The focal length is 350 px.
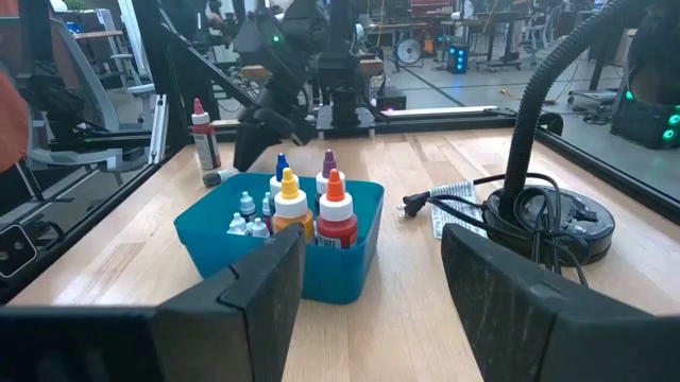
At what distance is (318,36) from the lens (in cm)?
52.3

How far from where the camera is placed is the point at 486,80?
383.0cm

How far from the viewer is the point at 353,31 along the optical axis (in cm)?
63.5

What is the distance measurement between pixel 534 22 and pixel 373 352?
4.521m

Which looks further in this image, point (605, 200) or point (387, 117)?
point (387, 117)

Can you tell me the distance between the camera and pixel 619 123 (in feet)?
9.943

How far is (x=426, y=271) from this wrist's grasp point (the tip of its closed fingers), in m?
0.251

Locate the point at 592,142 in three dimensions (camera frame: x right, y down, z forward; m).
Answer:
(2.140, -0.422, 2.932)

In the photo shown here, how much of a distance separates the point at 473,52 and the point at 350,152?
4024 millimetres

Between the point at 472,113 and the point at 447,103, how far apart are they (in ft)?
8.221

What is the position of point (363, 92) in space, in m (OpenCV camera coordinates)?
(0.045, -0.204, 0.712)

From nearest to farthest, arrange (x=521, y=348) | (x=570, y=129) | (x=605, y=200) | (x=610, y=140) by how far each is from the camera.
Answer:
(x=521, y=348)
(x=605, y=200)
(x=610, y=140)
(x=570, y=129)

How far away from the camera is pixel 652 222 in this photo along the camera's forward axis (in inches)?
15.80

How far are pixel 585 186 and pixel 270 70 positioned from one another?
484mm

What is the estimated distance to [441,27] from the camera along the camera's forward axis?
3.949 metres

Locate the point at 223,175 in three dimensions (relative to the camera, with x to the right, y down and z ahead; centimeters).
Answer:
(-19.1, -2.6, 55.6)

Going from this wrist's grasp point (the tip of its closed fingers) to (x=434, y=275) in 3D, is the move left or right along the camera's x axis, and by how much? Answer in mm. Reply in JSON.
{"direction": "right", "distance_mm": 79}

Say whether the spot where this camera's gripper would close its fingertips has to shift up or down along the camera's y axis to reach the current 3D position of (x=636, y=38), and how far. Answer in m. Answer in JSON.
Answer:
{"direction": "up", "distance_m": 0.168}

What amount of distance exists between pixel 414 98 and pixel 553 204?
316.0 cm

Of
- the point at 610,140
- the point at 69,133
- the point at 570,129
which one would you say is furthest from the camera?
the point at 570,129

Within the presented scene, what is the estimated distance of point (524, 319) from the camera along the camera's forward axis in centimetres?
6.6

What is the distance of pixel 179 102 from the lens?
0.702 metres

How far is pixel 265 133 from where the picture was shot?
0.508 metres

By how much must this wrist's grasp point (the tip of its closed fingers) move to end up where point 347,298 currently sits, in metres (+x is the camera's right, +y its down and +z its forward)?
(-0.006, 0.074, 0.190)

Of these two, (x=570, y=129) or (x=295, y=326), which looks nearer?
(x=295, y=326)

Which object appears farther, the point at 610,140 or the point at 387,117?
the point at 610,140

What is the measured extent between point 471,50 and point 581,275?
170.39 inches
